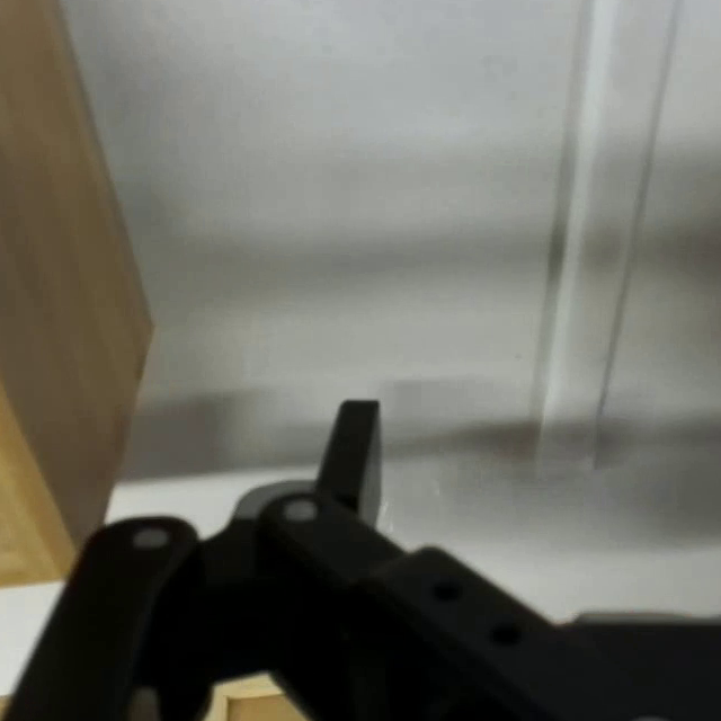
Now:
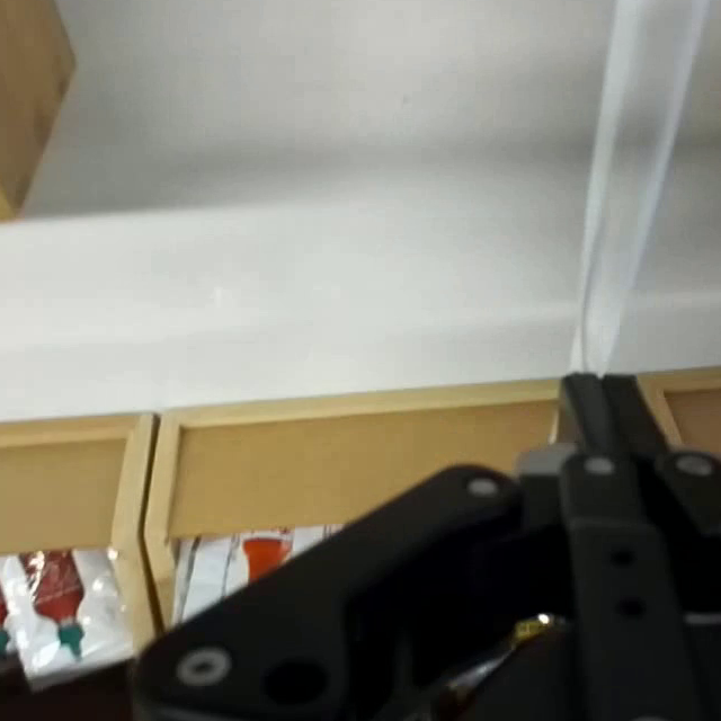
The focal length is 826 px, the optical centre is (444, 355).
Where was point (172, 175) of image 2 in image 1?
[246, 437]
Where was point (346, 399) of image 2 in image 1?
hidden
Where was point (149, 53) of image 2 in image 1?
[234, 317]
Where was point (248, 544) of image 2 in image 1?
out of view
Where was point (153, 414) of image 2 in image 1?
hidden
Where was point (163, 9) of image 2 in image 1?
[256, 273]
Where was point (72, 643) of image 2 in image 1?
out of view
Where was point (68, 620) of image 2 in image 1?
out of view
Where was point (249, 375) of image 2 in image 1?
hidden
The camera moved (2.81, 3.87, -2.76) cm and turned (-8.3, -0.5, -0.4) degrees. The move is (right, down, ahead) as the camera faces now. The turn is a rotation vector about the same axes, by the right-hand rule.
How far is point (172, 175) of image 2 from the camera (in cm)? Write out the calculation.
Match in image 1: (246, 437)
Lens distortion: small
With the camera's turn undone = (246, 437) rotated by (8.3, 0.5, 0.4) degrees = (254, 316)
Shift in y = 316 - 175 = 141 px
Pixels from centre = 316 - 355 = -39 px
Depth = (focal length * move down - pixels from centre * move ahead) / shift = (826 * 3.87 - (-39) * (-2.76)) / 141 = (3196.62 - 107.64) / 141 = 3088.98 / 141 = 21.9 cm
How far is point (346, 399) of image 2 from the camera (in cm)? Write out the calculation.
Match in image 1: hidden, so can't triangulate
Estimated depth ~ 28.8 cm
